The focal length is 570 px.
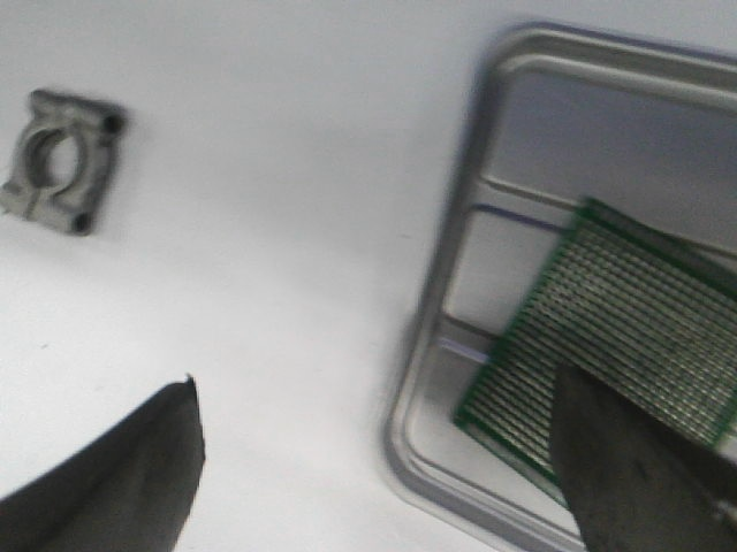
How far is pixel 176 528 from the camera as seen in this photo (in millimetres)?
102

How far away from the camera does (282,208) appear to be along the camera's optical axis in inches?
7.99

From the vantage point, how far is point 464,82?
0.609 ft

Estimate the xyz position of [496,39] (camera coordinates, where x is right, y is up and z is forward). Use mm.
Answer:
(41, 69, 176)

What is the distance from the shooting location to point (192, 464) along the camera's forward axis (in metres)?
0.11

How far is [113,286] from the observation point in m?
0.22

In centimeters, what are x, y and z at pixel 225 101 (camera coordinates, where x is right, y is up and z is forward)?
(-5.2, 6.0, 21.2)

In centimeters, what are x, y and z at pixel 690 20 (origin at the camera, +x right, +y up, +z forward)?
(9.4, 7.0, 16.6)

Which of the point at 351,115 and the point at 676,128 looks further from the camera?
the point at 351,115

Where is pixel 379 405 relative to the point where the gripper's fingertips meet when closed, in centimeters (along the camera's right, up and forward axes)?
(0.2, -1.6, 7.2)

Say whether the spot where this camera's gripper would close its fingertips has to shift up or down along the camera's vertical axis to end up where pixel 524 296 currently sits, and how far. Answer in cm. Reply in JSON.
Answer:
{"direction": "up", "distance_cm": 2.2}

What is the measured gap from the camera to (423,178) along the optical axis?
0.19m

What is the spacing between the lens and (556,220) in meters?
0.17

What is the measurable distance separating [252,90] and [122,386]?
123 mm

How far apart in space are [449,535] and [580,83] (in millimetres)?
145

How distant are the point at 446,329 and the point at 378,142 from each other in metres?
0.07

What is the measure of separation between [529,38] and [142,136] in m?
0.15

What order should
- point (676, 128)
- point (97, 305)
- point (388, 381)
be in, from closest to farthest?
point (676, 128) < point (388, 381) < point (97, 305)

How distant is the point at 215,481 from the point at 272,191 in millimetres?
106

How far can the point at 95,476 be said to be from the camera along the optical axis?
8.0 cm

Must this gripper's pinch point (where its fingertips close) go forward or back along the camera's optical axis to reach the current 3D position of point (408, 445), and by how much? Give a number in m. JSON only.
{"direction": "forward", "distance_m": 0.065}

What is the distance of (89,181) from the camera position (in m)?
0.22

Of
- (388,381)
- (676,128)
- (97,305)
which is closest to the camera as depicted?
(676,128)

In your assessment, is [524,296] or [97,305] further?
[97,305]

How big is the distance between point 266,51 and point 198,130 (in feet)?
0.13

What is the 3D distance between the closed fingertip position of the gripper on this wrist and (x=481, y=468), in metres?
0.07

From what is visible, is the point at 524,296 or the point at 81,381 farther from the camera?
the point at 81,381
